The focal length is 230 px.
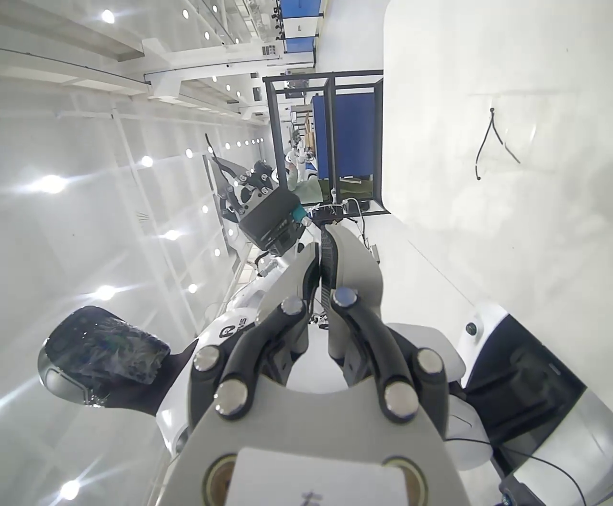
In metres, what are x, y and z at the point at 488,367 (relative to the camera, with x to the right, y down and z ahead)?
(0.589, 0.413, 0.734)

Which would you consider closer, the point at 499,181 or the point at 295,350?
the point at 295,350

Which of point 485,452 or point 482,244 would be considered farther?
point 485,452

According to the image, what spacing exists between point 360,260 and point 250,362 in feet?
0.199

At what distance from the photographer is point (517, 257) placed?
0.955 ft

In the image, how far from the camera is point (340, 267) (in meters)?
0.101

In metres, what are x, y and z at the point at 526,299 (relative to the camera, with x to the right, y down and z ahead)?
(0.275, 0.071, 0.282)

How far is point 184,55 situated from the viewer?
4.205 m

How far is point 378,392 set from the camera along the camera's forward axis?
0.062m

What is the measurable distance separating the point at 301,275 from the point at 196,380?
5.7 cm

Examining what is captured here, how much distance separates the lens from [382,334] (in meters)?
0.075

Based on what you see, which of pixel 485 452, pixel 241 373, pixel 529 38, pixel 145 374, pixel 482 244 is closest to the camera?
pixel 241 373

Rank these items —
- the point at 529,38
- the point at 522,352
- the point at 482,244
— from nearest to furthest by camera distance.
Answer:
1. the point at 529,38
2. the point at 482,244
3. the point at 522,352

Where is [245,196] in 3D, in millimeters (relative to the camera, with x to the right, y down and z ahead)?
(-92, -67, 320)

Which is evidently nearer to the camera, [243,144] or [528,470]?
[528,470]

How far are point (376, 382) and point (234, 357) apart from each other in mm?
43

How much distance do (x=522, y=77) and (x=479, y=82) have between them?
0.258 ft

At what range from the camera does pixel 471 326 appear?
81.6 centimetres

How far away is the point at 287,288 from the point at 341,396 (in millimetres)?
49

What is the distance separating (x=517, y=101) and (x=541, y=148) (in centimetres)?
7.2

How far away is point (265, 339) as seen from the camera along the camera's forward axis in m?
0.076

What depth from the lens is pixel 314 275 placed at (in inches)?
4.50

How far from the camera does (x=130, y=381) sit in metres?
0.431
